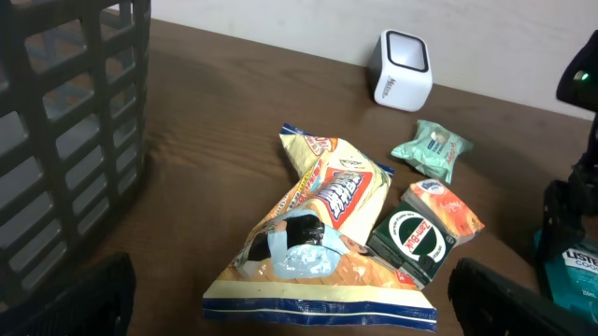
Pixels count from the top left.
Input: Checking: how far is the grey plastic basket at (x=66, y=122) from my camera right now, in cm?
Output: 13.4
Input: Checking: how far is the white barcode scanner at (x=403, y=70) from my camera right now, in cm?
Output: 45.8
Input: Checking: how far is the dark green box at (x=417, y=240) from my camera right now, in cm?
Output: 27.8
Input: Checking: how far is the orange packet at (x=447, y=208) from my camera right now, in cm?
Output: 31.4
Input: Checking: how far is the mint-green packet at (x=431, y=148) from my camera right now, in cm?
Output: 38.0
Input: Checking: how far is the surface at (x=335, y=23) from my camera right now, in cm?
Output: 53.5
